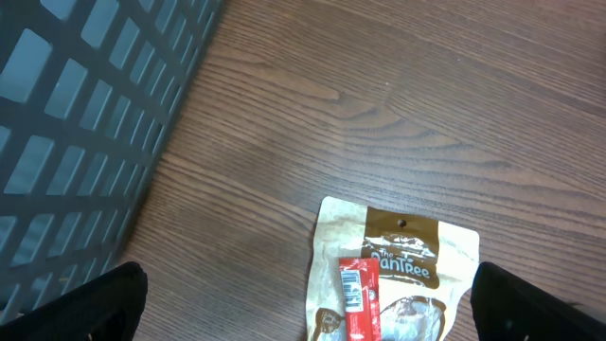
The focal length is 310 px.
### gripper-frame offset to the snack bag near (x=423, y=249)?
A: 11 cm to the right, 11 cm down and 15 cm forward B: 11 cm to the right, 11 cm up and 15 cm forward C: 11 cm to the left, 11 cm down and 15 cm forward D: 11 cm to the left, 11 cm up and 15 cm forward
A

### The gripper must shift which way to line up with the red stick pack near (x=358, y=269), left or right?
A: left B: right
B

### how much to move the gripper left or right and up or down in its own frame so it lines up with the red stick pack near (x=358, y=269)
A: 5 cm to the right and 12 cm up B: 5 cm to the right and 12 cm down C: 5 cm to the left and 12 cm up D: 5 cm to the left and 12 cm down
B

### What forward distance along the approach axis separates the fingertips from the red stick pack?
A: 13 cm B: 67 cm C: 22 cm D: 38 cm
A

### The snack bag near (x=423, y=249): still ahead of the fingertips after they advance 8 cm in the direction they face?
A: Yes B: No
A

